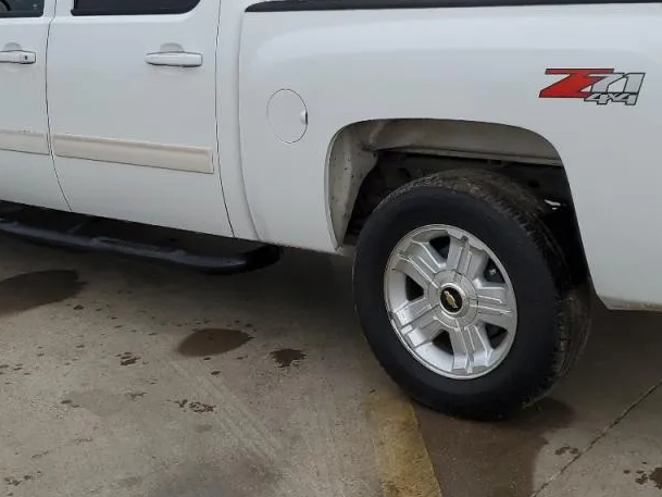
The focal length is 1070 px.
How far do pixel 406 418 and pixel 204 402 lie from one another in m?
0.75

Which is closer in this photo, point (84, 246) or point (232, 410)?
point (232, 410)

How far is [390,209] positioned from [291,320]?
4.41 feet

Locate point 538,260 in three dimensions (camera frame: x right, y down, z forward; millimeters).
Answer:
(663, 37, 3423)

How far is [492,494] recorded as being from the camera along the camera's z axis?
333cm

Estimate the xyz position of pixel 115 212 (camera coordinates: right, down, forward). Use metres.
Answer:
(-0.94, -0.16, 4.73)

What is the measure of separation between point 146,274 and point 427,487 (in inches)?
106

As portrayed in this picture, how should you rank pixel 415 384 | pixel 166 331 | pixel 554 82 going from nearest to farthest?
pixel 554 82
pixel 415 384
pixel 166 331

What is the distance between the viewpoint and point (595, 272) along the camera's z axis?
3.38m

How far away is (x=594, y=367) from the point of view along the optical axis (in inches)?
169

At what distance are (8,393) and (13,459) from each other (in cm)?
59

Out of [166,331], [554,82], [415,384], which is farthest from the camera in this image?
[166,331]

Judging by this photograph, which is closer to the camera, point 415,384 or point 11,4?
point 415,384

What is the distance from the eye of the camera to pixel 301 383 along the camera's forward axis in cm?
423

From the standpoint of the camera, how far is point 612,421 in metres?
3.82

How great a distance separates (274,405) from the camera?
13.2 feet

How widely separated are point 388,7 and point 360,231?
90 centimetres

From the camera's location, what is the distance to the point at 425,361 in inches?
151

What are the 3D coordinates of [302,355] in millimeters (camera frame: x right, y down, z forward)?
(-117, 439, 4519)

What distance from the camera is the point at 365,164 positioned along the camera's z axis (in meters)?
4.05

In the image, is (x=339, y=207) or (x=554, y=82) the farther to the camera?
(x=339, y=207)

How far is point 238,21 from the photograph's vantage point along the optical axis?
4039mm

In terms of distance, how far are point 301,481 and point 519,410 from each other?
2.57ft
